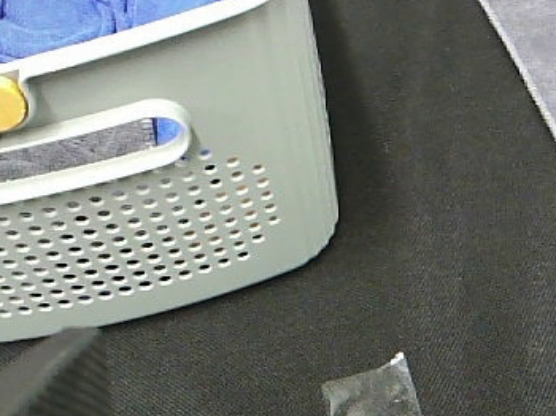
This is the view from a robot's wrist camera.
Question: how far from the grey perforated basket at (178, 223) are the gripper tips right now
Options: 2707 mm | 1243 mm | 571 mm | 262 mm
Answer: 262 mm

